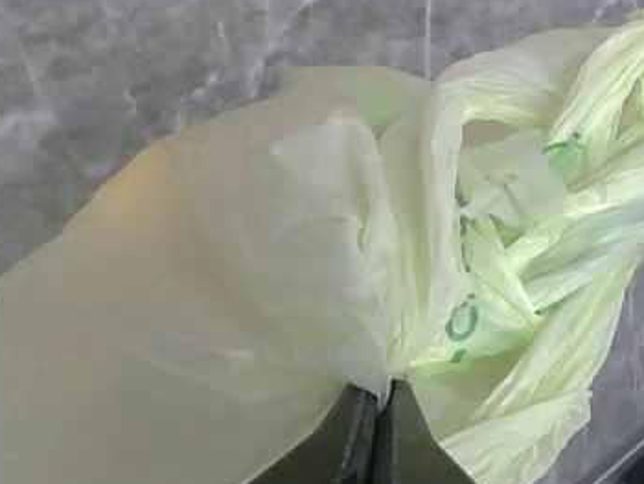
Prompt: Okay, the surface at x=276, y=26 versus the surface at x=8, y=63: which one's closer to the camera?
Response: The surface at x=8, y=63

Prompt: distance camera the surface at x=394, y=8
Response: Roughly 0.416 m

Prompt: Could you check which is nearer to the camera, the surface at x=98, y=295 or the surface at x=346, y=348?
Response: The surface at x=346, y=348

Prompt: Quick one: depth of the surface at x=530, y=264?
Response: Roughly 0.174 m

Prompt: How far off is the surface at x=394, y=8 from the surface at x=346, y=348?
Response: Roughly 0.308 m

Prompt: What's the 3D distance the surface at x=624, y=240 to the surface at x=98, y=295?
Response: Roughly 0.137 m

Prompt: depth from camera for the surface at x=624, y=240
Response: Roughly 0.181 m

